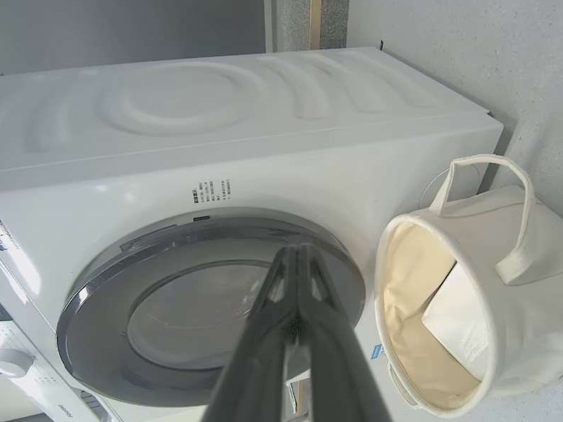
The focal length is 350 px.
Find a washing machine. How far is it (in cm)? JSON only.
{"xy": [87, 210], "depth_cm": 43.7}
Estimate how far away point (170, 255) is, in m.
0.466
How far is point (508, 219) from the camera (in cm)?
45.2
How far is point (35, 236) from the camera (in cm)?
43.8
